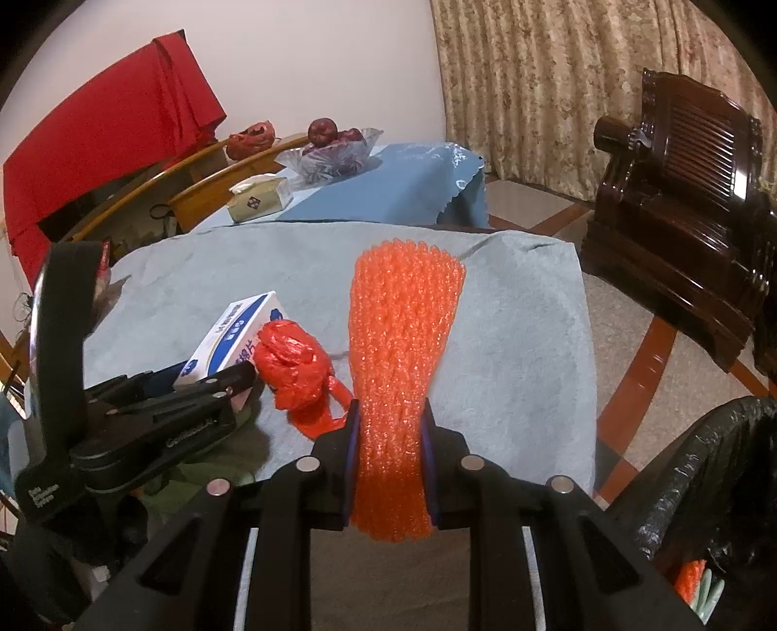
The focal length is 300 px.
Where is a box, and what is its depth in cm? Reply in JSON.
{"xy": [233, 335], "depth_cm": 19.8}
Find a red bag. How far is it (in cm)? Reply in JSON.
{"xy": [292, 369], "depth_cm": 17.7}
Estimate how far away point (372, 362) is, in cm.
11.9
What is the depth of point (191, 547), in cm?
4.3
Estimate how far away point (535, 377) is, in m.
0.171
